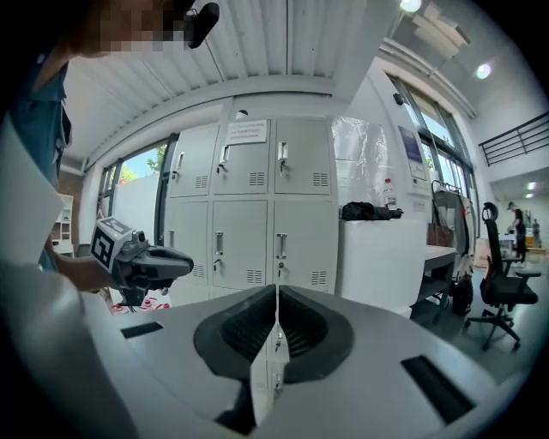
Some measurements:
- distant one of the locker door at (302, 236), the spot at (177, 118): The spot at (177, 118)
- pixel of the upright handle: (282, 246)
- the spot at (377, 299) depth value: 48.8 cm
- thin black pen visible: NO
